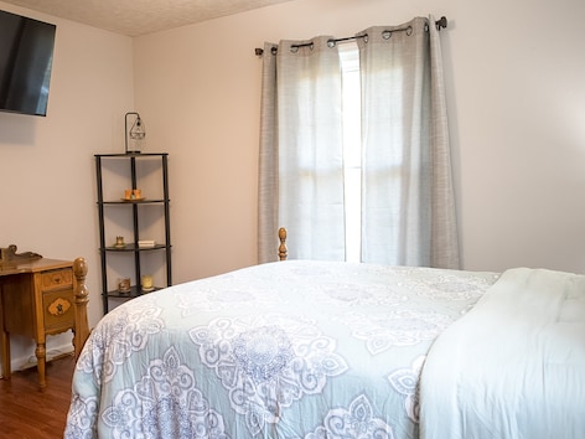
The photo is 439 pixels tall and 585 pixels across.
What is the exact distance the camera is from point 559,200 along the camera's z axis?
290 cm

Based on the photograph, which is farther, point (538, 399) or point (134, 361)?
point (134, 361)

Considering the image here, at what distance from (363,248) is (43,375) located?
2155mm

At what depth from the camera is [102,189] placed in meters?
4.03

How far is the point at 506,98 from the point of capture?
3.01m

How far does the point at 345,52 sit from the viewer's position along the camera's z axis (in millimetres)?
3449

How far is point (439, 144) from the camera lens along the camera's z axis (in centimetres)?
308

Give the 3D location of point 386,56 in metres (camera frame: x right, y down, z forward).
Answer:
(0.57, -1.00, 3.23)

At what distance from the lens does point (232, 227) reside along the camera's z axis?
3.94 meters

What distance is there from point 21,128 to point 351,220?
237 cm

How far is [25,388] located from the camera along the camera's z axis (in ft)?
10.1

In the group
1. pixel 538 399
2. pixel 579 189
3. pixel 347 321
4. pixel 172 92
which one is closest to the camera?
pixel 538 399

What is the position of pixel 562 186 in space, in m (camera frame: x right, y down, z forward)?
(1.46, -0.18, 2.89)

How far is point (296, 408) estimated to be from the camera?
1335 mm

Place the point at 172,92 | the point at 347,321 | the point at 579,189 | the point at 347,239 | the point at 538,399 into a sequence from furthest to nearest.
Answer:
1. the point at 172,92
2. the point at 347,239
3. the point at 579,189
4. the point at 347,321
5. the point at 538,399

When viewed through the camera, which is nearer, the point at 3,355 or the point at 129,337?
the point at 129,337

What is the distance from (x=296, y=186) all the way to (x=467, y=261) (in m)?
1.20

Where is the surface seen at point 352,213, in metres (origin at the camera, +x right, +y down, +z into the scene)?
(0.40, -0.04, 3.51)

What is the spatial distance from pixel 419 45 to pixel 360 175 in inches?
33.8

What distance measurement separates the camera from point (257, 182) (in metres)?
3.79

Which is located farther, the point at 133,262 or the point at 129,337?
the point at 133,262

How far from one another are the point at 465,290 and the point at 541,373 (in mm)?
925

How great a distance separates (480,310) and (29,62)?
118 inches
